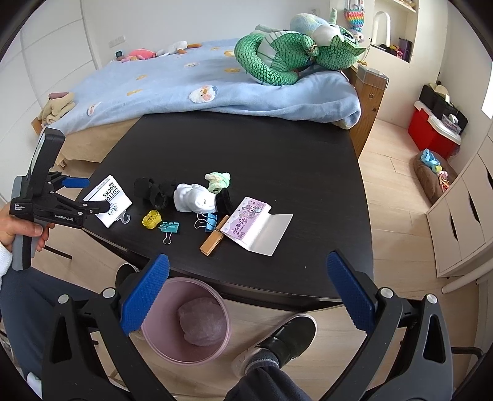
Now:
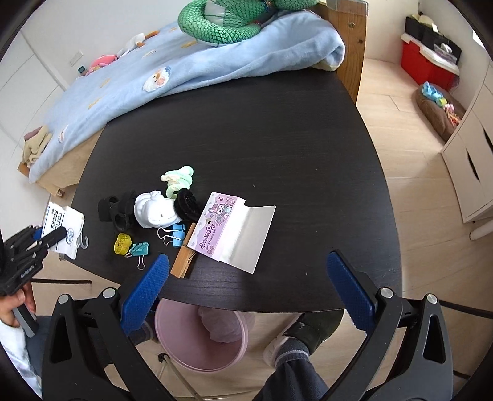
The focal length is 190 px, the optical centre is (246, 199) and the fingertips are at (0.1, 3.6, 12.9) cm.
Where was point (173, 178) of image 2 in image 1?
[217, 178]
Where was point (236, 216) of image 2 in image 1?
[261, 217]
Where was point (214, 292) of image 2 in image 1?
[232, 271]
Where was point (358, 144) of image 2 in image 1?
[354, 191]
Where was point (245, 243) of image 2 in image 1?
[265, 237]
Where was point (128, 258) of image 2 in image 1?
[154, 232]
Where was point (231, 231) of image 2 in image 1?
[257, 226]
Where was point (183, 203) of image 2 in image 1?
[225, 197]
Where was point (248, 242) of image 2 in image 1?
[267, 237]
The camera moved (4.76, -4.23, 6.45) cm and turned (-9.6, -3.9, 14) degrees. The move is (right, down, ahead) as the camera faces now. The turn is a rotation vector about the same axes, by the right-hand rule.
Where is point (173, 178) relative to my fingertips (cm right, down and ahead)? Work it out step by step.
Same point in image 1: (217, 178)
Lens distortion: too large to triangulate
Depth by eye ≈ 20.4 cm
Right of the camera ≈ -8.3 cm
Down from the camera ≈ -2.5 cm
Offset = (right, down, depth) - fingertips = (-8.3, -2.5, 20.4) - (0.1, 3.6, 12.9) = (-8.4, -6.1, 7.5) cm
Is that point where the fingertips would close? no
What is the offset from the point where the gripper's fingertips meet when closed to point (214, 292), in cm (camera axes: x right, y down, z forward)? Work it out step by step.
Same point in image 1: (232, 271)
Lens distortion: too large to triangulate
Depth by eye ≈ 17.1 cm
Right of the camera ≈ -3.1 cm
Down from the camera ≈ 9.2 cm
Offset = (right, down, depth) - fingertips = (-3.1, 9.2, 17.1) - (0.1, 3.6, 12.9) = (-3.2, 5.6, 4.2) cm
Is that point where the fingertips would close? no
